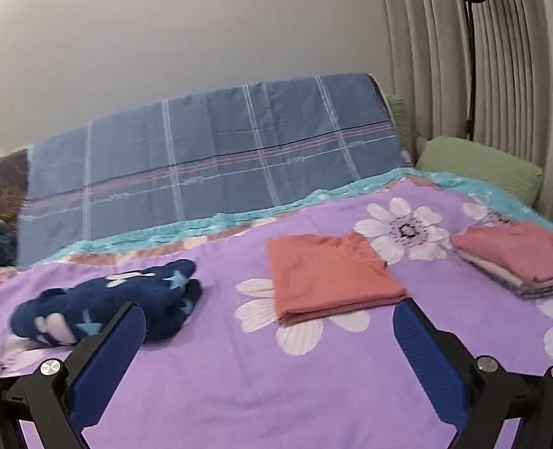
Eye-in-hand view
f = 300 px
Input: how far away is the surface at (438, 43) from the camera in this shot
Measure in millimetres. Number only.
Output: 1016
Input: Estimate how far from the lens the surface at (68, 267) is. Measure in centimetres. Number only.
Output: 62.4
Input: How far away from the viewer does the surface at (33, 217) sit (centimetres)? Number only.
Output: 75.4
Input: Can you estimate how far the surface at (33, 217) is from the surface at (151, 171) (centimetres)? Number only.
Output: 45.3
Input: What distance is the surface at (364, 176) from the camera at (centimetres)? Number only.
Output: 105.8
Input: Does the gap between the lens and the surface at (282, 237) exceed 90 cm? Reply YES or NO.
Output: NO
